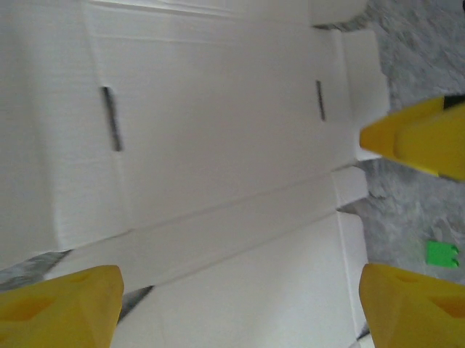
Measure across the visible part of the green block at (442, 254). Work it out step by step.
Real size ≈ 3.2 cm
Opposite edges: (441, 266), (444, 242)
Size in pixels = sqrt((444 - 441)^2 + (266 - 242)^2) = 24 px
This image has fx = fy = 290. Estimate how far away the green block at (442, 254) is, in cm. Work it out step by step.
Depth = focal length * real size / size in pixels = 290 * 3.2 / 24 = 38.7 cm
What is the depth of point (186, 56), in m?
0.208
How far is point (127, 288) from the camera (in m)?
0.179
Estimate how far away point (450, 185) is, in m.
0.438
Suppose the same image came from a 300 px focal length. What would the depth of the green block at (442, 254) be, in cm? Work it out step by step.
Depth = focal length * real size / size in pixels = 300 * 3.2 / 24 = 40.0 cm
